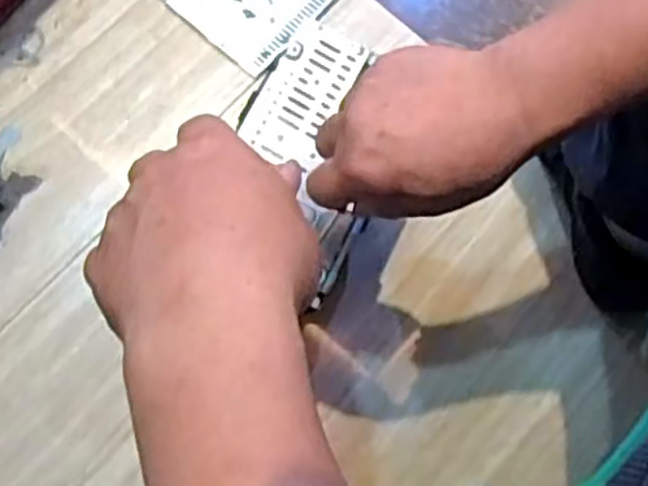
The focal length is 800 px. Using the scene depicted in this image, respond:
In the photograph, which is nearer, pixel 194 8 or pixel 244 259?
pixel 244 259

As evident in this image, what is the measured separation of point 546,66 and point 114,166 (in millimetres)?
466

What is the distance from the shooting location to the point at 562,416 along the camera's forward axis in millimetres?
715

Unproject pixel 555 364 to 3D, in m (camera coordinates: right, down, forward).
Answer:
(0.200, 0.104, 0.719)

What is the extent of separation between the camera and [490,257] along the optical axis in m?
0.738

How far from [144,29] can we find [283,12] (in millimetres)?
137

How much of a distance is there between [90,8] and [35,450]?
0.409 meters

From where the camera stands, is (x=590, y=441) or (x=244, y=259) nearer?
(x=244, y=259)

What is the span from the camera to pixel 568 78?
363 millimetres

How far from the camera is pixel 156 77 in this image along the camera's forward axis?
2.469 feet

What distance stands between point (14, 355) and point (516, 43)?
515 mm

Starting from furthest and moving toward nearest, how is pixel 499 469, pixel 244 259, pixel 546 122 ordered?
1. pixel 499 469
2. pixel 546 122
3. pixel 244 259

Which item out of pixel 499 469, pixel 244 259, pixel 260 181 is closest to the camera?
pixel 244 259

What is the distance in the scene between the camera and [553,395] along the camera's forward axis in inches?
28.19

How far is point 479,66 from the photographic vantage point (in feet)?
1.250

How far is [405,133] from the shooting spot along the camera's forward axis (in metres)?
0.387

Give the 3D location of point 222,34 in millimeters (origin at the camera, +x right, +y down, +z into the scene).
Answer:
(-99, -204, 761)

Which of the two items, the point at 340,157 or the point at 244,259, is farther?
the point at 340,157

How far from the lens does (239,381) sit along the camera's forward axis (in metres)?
0.236

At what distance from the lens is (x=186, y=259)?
0.260m

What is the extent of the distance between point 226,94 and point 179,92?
0.046 metres

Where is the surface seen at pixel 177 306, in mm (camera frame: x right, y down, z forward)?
(-46, 19, 250)

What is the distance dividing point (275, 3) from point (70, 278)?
0.328 metres
